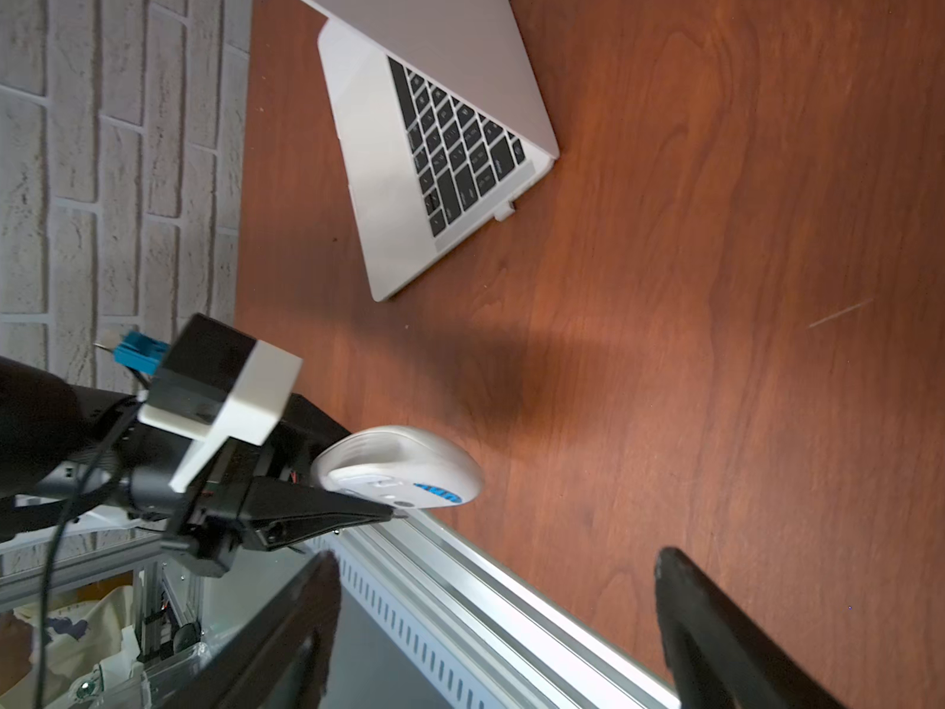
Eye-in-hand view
> What is the distance between the camera and the thin silver laptop @ (447, 141) (cm)?
32.6 cm
> Looking at this picture, how long is the white oval mouse @ (400, 466) (cm)?
9.4 cm
